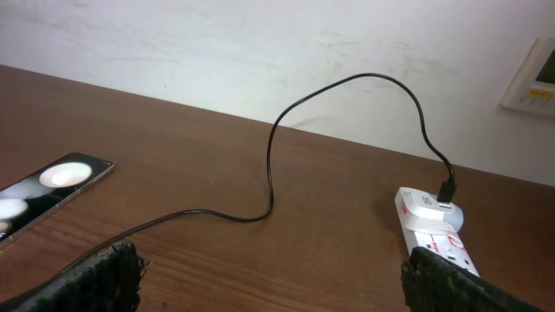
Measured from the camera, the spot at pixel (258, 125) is 61.0 centimetres away.
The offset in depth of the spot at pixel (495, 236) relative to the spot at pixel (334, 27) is -11.5 centimetres.
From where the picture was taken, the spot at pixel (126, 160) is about 42.0 centimetres away.
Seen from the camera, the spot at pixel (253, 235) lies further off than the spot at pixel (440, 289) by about 25.7 centimetres.
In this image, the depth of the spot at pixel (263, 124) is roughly 61.9 centimetres.
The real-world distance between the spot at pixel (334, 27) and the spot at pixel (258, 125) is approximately 24.3 centimetres.
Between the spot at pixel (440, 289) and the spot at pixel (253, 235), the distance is 27.3 centimetres.
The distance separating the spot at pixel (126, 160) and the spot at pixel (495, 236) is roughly 55.7 centimetres.
